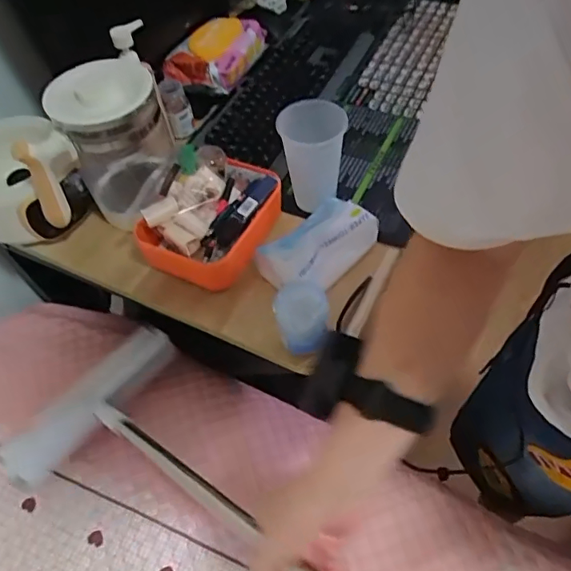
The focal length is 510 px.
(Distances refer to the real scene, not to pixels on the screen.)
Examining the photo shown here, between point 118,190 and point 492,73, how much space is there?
1.981 feet

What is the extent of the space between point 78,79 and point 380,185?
41.9 centimetres

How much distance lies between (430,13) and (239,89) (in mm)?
438

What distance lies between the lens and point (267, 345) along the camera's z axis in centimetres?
61.0

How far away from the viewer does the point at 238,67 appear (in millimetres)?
857

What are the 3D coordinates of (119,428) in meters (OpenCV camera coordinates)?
(-0.205, 0.176, 0.639)

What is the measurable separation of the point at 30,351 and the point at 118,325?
0.446 ft

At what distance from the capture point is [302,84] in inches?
33.42

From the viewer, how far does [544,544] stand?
61.6 centimetres

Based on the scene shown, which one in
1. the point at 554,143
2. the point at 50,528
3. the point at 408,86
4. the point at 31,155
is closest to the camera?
the point at 554,143

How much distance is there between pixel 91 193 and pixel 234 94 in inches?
11.89

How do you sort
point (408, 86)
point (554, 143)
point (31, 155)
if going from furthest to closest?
point (408, 86) > point (31, 155) > point (554, 143)

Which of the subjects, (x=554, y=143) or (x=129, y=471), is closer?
(x=554, y=143)

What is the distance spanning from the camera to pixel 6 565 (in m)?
0.635

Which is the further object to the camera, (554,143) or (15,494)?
(15,494)

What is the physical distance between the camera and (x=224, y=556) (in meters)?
0.615

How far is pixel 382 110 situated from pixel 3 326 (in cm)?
71.4

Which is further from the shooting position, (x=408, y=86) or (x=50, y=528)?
(x=408, y=86)

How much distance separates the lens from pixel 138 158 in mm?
685

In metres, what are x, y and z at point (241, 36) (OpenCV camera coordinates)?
(-0.075, -0.431, 0.870)

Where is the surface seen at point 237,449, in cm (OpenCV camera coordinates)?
(-6.3, 21.6, 67.8)

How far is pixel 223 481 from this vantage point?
65.1 centimetres

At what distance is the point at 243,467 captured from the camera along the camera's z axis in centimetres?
66.5
